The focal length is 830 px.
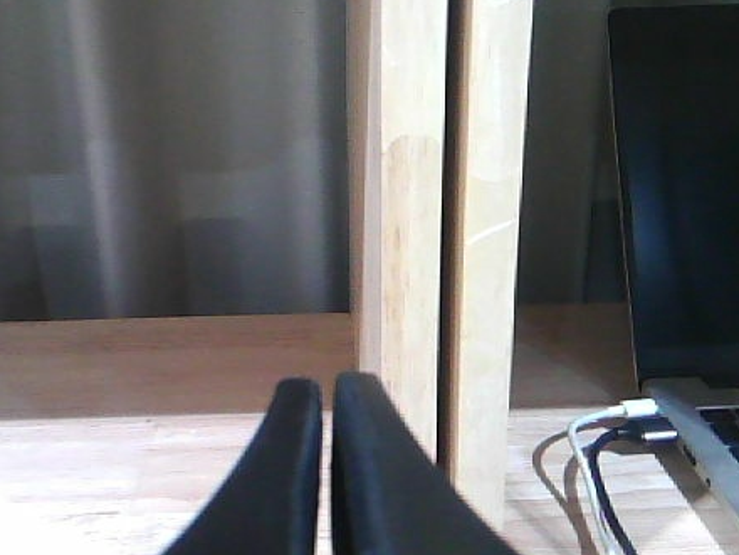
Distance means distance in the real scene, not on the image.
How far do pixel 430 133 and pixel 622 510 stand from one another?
238mm

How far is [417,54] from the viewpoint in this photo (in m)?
0.229

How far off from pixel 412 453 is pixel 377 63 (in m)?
0.168

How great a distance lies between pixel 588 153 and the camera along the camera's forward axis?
23.81 inches

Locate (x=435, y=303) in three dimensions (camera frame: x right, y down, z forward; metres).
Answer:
(0.020, 0.008, 0.259)

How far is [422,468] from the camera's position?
92mm

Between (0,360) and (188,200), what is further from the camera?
(188,200)

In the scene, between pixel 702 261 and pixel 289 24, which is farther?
pixel 289 24

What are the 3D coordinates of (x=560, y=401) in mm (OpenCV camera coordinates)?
(107, 69, 483)

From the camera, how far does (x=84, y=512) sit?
39.4 cm

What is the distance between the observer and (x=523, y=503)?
0.403 m

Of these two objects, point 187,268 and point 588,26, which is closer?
point 588,26

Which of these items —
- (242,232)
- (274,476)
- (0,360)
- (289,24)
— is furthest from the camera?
(242,232)

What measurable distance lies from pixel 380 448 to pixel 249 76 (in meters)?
0.523

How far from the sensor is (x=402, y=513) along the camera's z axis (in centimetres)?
8.3

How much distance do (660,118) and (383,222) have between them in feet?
0.978

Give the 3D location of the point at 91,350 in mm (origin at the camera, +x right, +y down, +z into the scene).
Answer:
(-182, 48, 542)

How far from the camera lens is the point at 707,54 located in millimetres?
492

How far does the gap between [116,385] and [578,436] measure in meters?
0.265

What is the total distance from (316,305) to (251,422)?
7.57 inches

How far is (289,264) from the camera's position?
635 millimetres

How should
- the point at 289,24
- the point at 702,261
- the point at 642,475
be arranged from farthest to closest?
the point at 289,24
the point at 702,261
the point at 642,475

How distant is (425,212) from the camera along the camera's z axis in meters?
0.247
